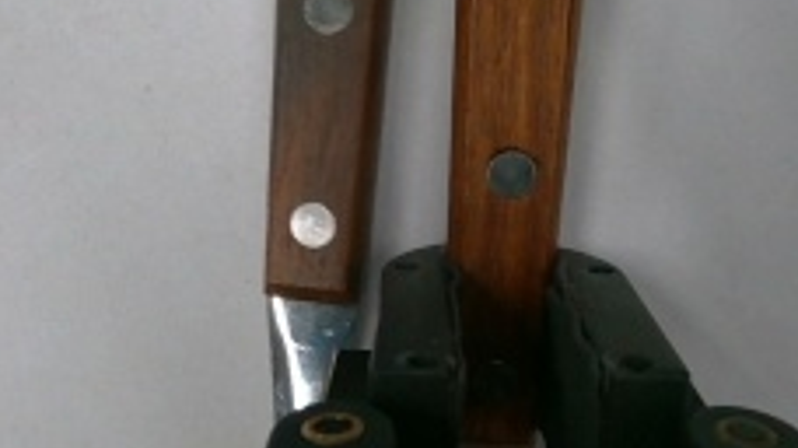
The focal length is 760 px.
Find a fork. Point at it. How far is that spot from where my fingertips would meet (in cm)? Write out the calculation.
Where the fingertips would meet: pixel (479, 296), depth: about 11.2 cm
Fork: pixel (327, 96), depth: about 9.6 cm
Ahead = object depth - fingertip depth = 9.6 - 11.2 = -1.6 cm
Right of the fingertips: about -2.0 cm
Down from the fingertips: about -2.6 cm
Total distance = sqrt(ahead^2 + right^2 + down^2) = sqrt((-1.6)^2 + (-2.0)^2 + (-2.6)^2) = 3.6 cm
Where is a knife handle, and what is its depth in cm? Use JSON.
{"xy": [519, 96], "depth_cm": 8.0}
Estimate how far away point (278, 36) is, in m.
0.10
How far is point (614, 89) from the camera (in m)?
0.10
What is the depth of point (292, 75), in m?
0.10
